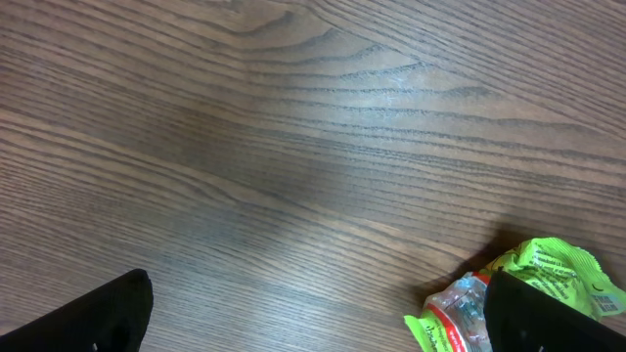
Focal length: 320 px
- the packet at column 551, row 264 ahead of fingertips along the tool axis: 9.5 cm
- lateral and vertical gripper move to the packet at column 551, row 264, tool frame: 16.1 cm right, then 7.5 cm down
